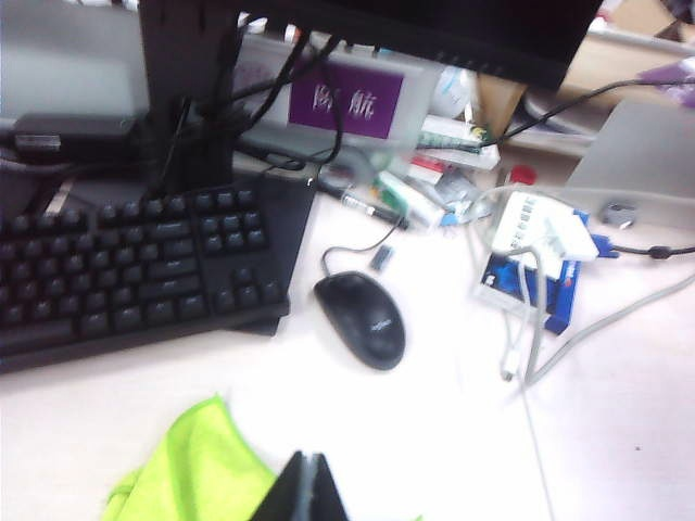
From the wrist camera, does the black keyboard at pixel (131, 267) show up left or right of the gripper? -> left
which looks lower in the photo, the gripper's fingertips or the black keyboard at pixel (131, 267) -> the gripper's fingertips
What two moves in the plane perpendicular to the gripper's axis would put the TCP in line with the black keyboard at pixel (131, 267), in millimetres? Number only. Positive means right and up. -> [-181, -125]
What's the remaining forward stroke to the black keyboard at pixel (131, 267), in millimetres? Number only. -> 293
